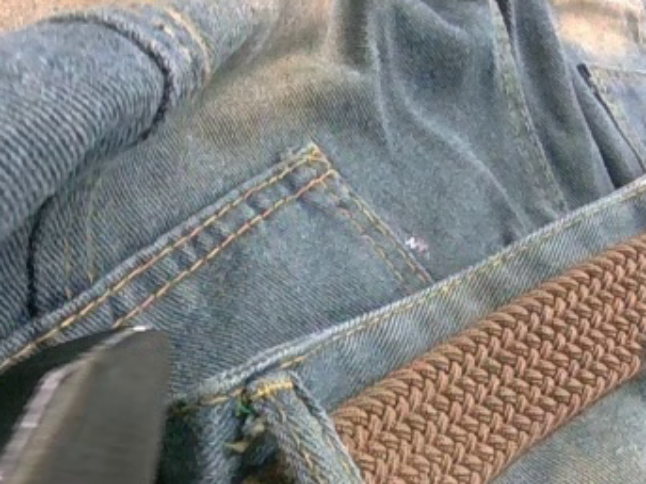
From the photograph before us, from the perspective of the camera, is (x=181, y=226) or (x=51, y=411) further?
(x=181, y=226)

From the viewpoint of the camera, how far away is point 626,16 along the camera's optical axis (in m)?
0.307

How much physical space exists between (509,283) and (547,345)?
0.061 feet

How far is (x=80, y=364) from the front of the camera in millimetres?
74

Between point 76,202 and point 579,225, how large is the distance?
0.130m

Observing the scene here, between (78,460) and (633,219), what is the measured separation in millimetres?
183

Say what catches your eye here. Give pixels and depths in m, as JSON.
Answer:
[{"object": "braided belt", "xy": [516, 383], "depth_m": 0.146}]

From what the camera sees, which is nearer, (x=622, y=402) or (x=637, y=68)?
(x=622, y=402)

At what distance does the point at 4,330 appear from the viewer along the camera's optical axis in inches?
4.06

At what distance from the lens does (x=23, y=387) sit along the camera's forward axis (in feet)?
0.234

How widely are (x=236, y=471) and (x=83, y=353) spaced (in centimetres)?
4.1

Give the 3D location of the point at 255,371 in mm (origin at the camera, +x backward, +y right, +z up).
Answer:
(-117, -11, -21)

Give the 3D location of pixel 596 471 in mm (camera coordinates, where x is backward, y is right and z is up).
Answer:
(-153, 59, -49)

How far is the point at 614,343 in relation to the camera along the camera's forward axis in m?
0.167

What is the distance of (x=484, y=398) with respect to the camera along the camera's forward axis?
14.0 cm

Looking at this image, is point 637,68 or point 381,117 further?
point 637,68

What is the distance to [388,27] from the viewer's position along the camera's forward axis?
0.191 m

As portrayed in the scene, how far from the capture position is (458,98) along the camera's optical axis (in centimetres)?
20.0
